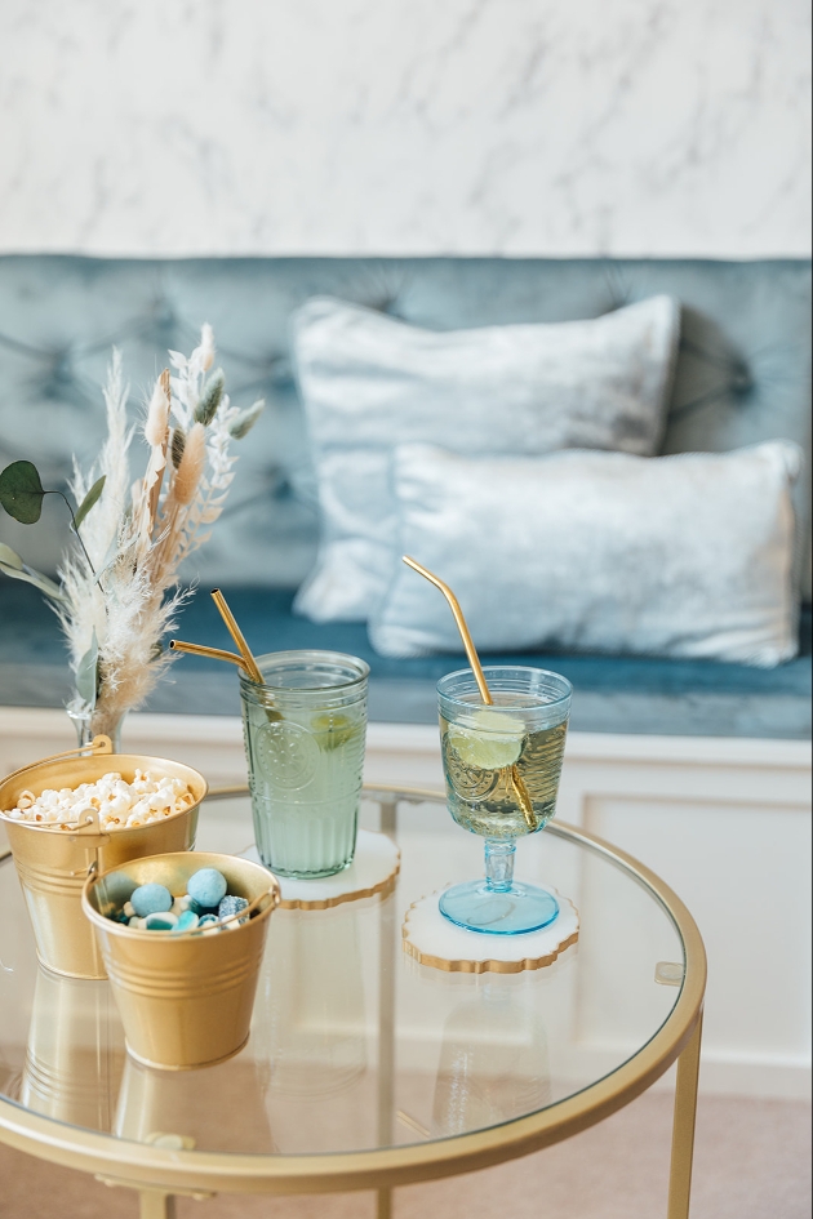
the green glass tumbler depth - 1122 mm
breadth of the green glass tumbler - 73 mm
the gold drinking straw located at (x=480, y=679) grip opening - 5 mm
